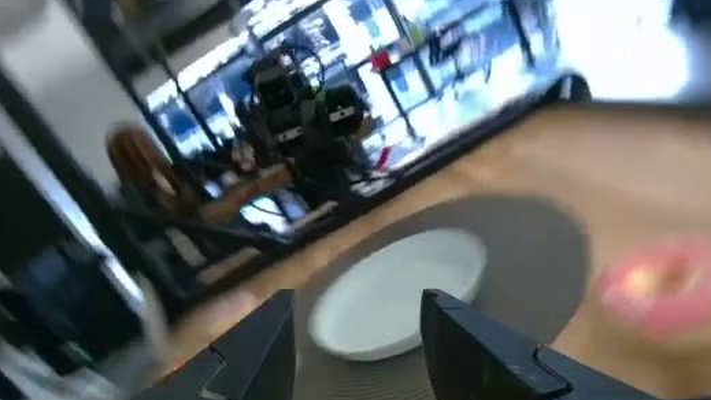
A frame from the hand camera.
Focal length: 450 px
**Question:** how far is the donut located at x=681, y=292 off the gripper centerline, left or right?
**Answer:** right by 22.3 cm

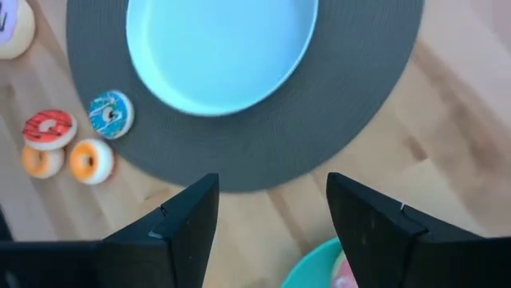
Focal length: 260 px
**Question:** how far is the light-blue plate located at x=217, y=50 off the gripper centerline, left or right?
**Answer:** left by 4.6 cm

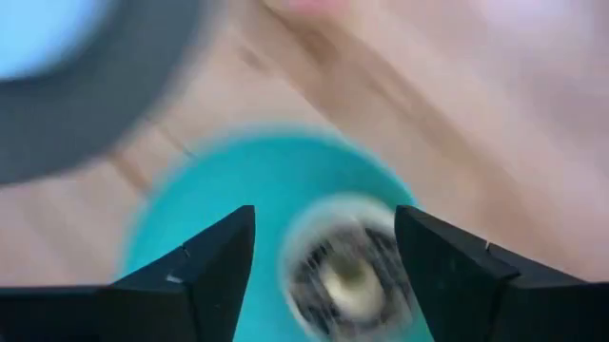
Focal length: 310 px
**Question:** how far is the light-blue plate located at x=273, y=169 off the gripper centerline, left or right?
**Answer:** left by 3.0 cm

